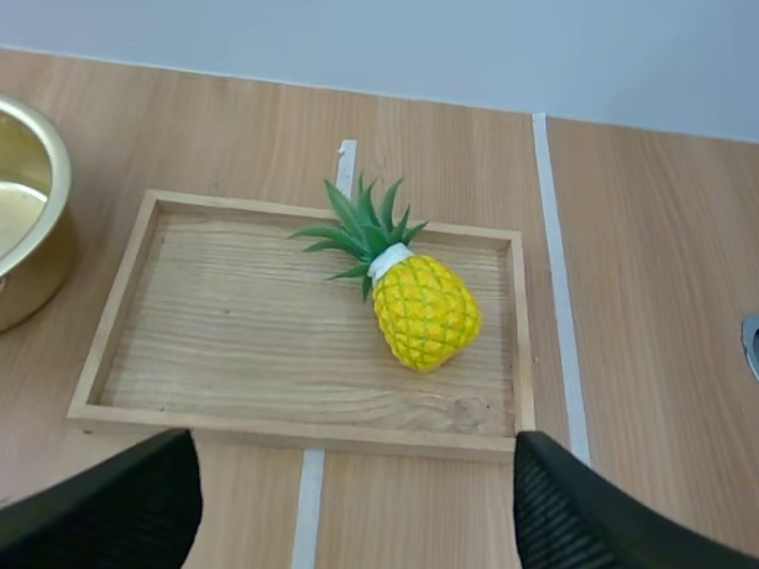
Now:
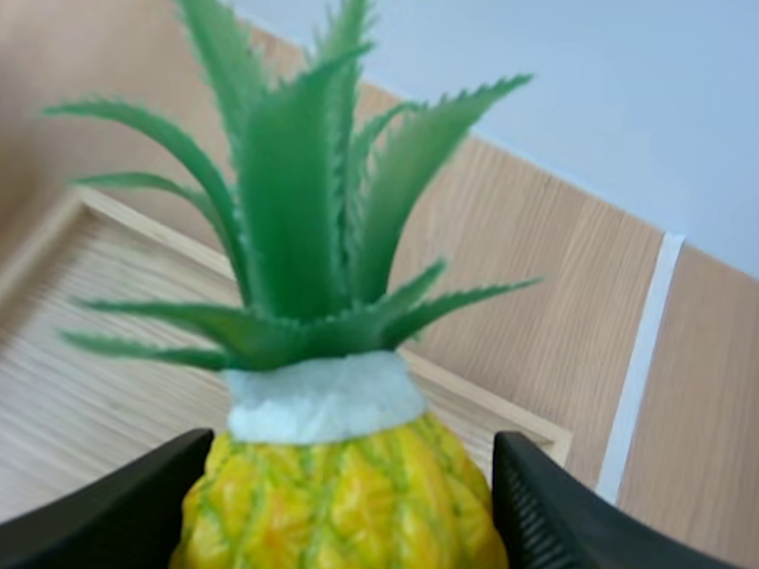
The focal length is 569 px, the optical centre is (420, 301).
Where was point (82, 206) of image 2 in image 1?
[156, 202]
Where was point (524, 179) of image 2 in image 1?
[427, 111]
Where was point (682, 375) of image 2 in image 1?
[577, 190]
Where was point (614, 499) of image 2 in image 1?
[566, 270]
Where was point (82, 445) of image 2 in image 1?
[220, 338]
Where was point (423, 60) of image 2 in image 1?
[333, 54]
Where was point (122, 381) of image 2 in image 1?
[227, 296]
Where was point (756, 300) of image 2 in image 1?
[607, 134]
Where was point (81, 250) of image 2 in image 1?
[164, 234]
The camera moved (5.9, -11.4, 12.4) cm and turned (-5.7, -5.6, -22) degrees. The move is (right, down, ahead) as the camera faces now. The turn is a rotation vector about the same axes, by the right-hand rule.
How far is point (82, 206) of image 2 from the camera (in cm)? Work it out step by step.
In image 1: (156, 202)
Lens distortion: small
With the camera's turn undone = (156, 202) rotated by (5.7, 5.6, 22) degrees = (279, 67)
Parallax in x = 279 - 82 = 197 px
Pixels from centre = 279 - 420 = -141 px
Depth = (focal length × move right - pixels from centre × move ahead) / parallax = (569 × 5.9 - (-141) × 12.4) / 197 = (3357.1 - (-1748.4)) / 197 = 5105.5 / 197 = 25.9 cm
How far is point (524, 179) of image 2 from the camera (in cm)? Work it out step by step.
In image 1: (427, 111)
Lens distortion: small
With the camera's turn undone = (427, 111) rotated by (5.7, 5.6, 22) degrees = (569, 73)
Parallax in y = 73 - 179 = -106 px
Pixels from centre = 73 - 301 = -228 px
Depth = (focal length × move down - pixels from centre × move ahead) / parallax = (569 × (-11.4) - (-228) × 12.4) / (-106) = (-6486.6 - (-2827.2)) / (-106) = -3659.4 / (-106) = 34.5 cm
